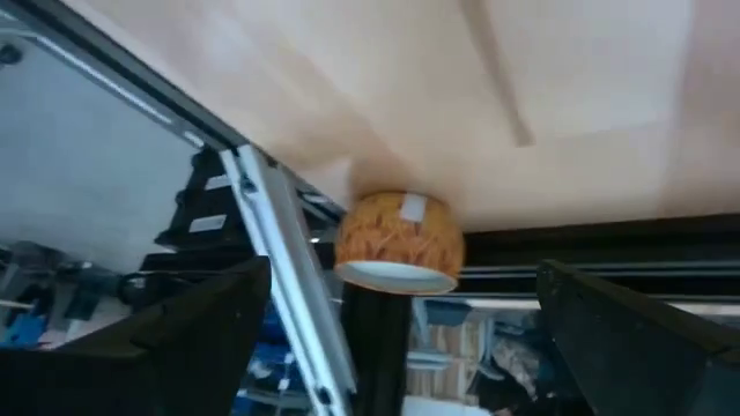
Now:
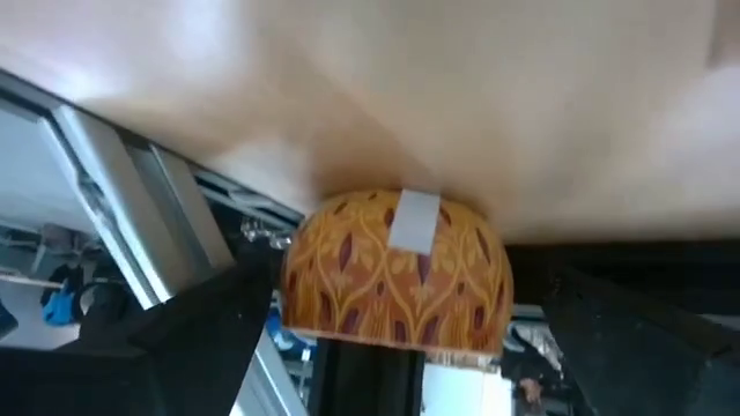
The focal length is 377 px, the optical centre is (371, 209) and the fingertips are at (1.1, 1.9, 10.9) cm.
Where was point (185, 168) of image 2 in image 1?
[290, 178]
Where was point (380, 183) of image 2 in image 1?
[394, 189]
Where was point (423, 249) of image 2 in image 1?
[417, 219]
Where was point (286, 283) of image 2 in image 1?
[343, 240]
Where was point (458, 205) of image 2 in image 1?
[435, 201]
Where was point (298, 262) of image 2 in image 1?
[352, 228]
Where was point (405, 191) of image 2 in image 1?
[408, 193]
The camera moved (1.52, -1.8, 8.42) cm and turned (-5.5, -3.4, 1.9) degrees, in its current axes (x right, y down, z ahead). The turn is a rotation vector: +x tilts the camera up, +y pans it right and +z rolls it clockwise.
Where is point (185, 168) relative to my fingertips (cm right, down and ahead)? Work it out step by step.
In image 1: (290, 178)
Lens distortion: small
Without the rotation = (290, 178) rotated by (5.5, 3.4, -1.9) degrees = (311, 144)
Shift in x = 311 - 185 = 126 px
Pixels from centre = 311 - 371 = -60 px
Depth = (focal length * move right - pixels from centre * move ahead) / shift = (377 * 1.52 - (-60) * 8.42) / 126 = (573.04 - (-505.2)) / 126 = 1078.24 / 126 = 8.6 cm
Right of the camera = (x - centre x) * depth / focal length = (185 - 371) * 8.6 / 377 = -4.2 cm
Down from the camera = (y - centre y) * depth / focal length = (168 - 209) * 8.6 / 377 = -0.9 cm
From the fingertips = (right, down, depth) - fingertips = (-4.2, -0.9, 8.6) - (1.1, 1.9, 10.9) = (-5.3, -2.8, -2.3) cm
Between the fingers? no
